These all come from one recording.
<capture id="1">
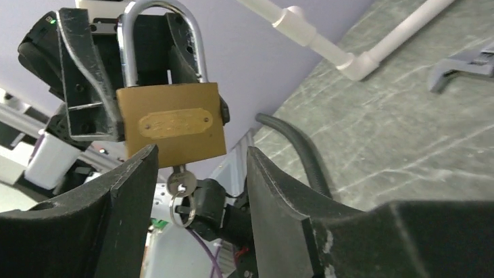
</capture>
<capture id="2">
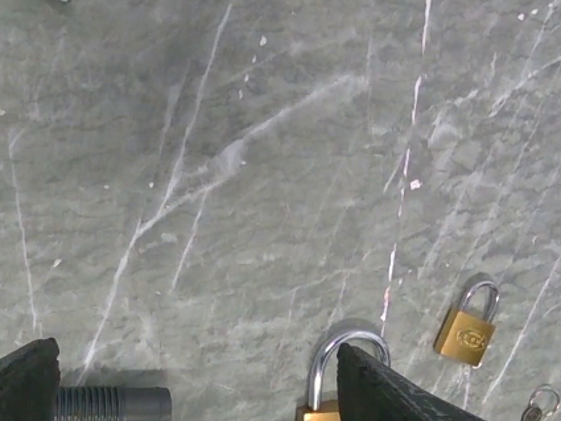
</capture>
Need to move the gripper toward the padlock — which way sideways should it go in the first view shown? left
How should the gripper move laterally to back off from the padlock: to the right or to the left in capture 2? left
